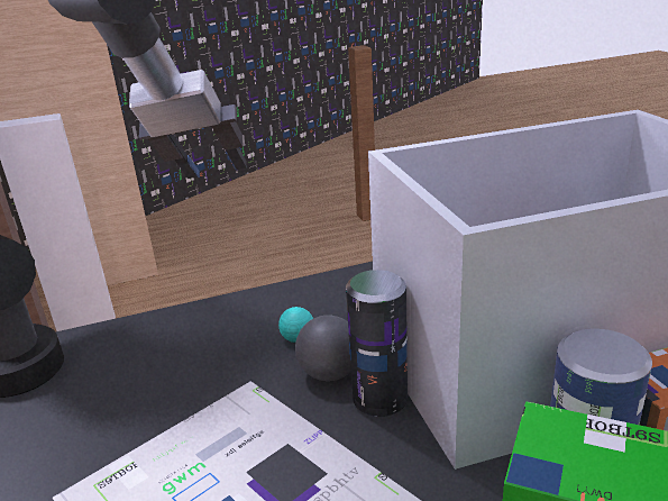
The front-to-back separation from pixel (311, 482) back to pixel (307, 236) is 233.4 centimeters.
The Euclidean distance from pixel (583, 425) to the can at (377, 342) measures 23.7 centimeters.
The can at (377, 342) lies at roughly 55.9 centimeters from the camera.
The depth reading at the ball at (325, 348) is 61.8 centimeters.
